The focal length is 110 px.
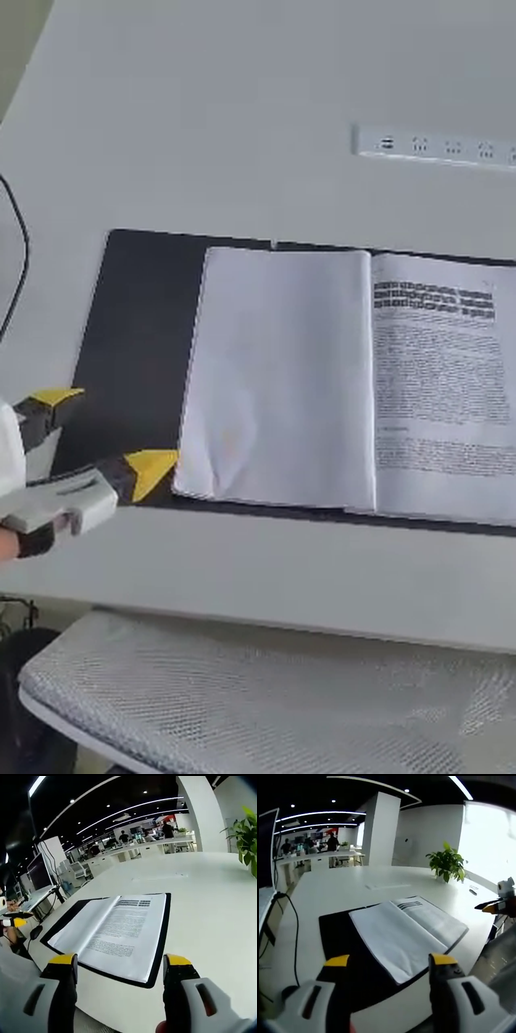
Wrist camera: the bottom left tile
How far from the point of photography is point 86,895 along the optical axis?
629 millimetres

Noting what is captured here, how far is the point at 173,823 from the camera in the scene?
15.787 ft

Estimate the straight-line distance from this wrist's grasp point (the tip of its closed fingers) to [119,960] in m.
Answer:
0.104

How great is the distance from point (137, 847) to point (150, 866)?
1821mm

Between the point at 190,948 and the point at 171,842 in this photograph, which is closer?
the point at 190,948

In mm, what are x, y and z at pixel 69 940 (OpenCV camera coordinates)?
(-186, 116, 314)

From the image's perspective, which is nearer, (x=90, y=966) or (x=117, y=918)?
(x=90, y=966)

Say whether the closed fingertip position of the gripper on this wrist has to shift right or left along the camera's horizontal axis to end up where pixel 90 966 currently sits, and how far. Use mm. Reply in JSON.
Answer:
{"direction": "left", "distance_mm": 79}

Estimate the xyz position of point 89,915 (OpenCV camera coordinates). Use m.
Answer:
(-0.150, 0.044, 0.413)

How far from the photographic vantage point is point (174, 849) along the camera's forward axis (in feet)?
12.020

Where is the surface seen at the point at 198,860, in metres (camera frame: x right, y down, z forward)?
(0.472, -0.290, 0.611)

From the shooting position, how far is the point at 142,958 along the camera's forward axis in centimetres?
20.4

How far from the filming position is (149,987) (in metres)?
0.156

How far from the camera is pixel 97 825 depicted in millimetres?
4506

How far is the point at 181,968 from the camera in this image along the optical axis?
0.233 ft

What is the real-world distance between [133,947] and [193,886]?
0.328 meters

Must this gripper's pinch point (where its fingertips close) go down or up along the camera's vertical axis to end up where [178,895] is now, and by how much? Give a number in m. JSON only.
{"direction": "up", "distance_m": 0.097}

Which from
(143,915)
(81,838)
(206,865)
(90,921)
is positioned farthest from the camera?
(81,838)

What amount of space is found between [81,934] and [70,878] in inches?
145.89

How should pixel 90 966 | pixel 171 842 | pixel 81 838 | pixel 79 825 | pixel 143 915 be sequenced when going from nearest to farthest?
pixel 90 966
pixel 143 915
pixel 171 842
pixel 79 825
pixel 81 838

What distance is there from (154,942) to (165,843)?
7.912 ft

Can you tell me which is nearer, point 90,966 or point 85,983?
point 85,983

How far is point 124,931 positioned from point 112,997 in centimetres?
16.8

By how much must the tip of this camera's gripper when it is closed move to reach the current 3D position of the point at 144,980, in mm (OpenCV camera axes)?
(39, 70, 43)

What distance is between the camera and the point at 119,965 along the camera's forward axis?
0.668 ft

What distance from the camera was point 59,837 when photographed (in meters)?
3.794

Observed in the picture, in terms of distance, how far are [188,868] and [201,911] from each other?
1.228 feet
